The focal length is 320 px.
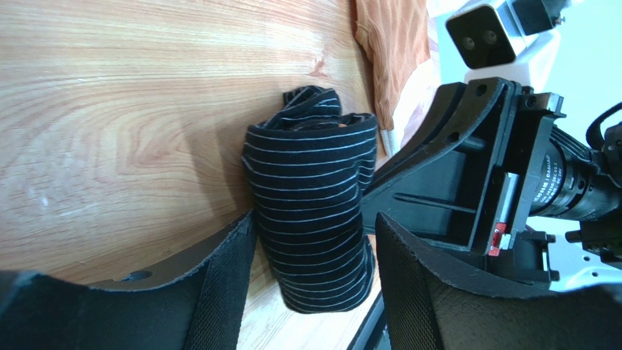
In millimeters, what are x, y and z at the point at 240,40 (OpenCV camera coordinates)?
(-36, -66, 150)

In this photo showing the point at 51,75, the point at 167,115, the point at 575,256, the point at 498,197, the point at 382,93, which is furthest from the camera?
the point at 575,256

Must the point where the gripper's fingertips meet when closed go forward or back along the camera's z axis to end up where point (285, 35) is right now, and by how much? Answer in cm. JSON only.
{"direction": "forward", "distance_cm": 3.2}

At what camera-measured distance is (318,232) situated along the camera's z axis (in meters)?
0.13

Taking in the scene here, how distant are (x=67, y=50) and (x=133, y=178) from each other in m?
0.04

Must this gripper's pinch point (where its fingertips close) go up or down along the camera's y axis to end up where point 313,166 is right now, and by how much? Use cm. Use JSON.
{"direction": "up", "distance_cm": 2.3}

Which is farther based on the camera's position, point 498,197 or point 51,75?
point 498,197

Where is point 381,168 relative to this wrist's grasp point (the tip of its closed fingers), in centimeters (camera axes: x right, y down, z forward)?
(4.2, -2.5, 4.7)

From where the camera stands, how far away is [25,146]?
0.266 ft

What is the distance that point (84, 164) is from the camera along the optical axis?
0.09m

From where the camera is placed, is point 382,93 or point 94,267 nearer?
point 94,267

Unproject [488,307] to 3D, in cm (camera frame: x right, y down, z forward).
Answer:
(2.8, 2.1, 5.1)

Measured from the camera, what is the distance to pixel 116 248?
0.10 metres

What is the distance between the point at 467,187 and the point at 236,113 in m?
0.14

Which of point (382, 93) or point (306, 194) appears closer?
point (306, 194)

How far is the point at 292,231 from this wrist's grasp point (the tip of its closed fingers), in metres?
0.02

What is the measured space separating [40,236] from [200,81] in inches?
3.01

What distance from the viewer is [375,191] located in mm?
175

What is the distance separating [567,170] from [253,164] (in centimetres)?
19.3

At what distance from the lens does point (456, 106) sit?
198mm

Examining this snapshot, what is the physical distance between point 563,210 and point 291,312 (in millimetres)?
190

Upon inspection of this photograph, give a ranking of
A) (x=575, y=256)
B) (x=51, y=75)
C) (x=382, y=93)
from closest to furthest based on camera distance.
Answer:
(x=51, y=75) → (x=382, y=93) → (x=575, y=256)

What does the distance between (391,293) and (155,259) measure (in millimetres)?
84

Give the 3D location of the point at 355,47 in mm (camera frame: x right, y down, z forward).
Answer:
(34, -111, 267)

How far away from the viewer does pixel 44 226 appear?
0.275 feet

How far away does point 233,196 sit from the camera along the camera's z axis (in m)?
0.14

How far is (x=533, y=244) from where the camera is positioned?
0.40m
